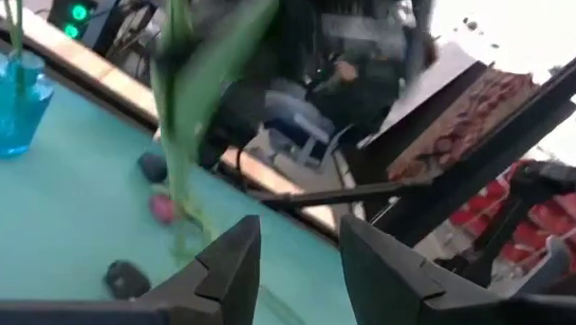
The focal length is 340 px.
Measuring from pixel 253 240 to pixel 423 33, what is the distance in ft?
0.439

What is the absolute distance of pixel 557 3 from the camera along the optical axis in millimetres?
3222

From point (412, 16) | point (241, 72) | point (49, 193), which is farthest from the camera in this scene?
point (49, 193)

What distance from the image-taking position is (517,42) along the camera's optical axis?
340.3 cm

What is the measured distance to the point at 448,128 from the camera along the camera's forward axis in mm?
2972

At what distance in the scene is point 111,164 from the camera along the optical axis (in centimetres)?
45.0

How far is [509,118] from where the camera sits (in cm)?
55.7

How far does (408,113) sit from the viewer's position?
3625 millimetres

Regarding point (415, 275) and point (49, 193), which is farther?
point (49, 193)

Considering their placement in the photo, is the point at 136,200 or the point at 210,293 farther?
the point at 136,200

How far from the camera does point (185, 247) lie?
0.433m

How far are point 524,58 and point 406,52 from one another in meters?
4.023

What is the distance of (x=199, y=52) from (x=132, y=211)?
1.067ft

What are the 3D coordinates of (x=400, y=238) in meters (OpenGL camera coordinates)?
(0.212, -0.145, -0.654)

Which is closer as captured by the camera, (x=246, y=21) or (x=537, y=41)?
(x=246, y=21)

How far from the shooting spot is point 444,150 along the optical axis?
2.840 meters

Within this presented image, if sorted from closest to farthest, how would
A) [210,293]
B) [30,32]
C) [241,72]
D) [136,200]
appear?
[210,293] → [241,72] → [136,200] → [30,32]

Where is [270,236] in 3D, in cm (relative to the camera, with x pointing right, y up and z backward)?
(-3.0, -12.3, -56.4)

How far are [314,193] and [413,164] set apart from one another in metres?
2.645

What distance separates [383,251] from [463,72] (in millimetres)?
3700

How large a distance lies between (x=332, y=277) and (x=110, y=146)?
1.379 feet

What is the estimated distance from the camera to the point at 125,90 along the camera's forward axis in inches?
23.44

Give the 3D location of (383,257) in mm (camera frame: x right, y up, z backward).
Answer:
(21, -21, -77)
